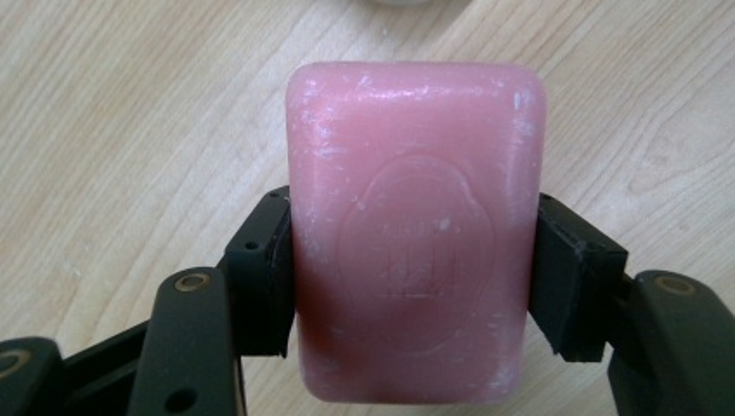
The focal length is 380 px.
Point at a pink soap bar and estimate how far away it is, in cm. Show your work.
Pixel: (416, 134)
Endpoints: (293, 233), (533, 233)
Apparent span = 533 - 293 = 240 px
Actual span ≈ 4.4 cm
Distance = focal length · actual span / apparent span = 380 · 4.4 / 240 = 7.0 cm
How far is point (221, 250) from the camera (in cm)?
14.6
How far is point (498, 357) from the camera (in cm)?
7.4
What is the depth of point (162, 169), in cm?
14.1
